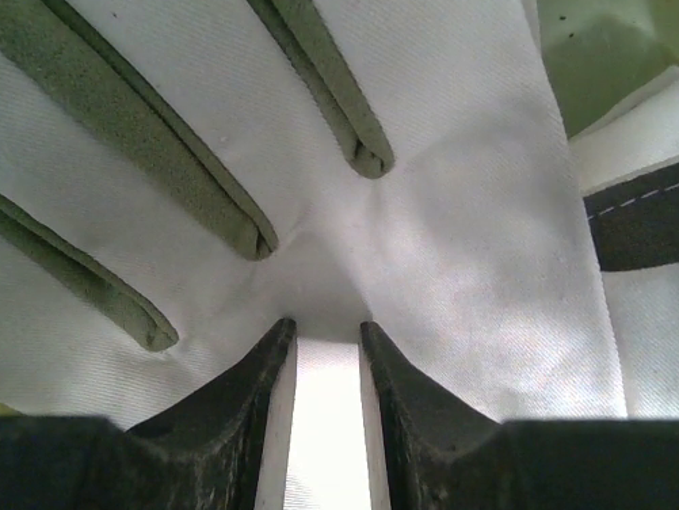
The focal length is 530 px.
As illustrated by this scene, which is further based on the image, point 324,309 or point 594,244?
point 324,309

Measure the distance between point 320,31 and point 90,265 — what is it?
0.066m

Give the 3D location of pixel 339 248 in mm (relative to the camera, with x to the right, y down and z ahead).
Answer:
(0, -1, 125)

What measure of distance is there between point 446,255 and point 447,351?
2.8 centimetres

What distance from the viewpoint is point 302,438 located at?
147mm

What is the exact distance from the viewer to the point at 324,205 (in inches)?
4.61

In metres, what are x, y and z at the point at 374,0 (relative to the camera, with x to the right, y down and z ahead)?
(0.006, -0.042, 0.089)

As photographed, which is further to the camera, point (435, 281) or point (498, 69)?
point (435, 281)

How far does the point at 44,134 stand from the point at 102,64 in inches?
0.66

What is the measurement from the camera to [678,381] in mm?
119

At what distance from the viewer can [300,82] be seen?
0.319ft

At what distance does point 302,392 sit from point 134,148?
7.8cm

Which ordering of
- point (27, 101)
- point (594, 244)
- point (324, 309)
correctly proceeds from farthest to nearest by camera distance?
point (324, 309) → point (594, 244) → point (27, 101)

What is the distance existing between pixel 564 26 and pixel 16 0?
136mm

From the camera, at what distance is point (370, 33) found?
0.093 meters

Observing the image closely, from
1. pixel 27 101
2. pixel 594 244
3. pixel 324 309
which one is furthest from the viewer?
pixel 324 309

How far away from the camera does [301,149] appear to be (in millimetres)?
106

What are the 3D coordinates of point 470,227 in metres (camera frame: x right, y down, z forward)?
(0.028, -0.006, 0.116)

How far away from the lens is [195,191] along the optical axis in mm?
106

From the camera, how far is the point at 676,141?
13.7 centimetres

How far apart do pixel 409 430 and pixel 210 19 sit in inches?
2.79

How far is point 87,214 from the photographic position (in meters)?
0.104

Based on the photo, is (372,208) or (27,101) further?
(372,208)
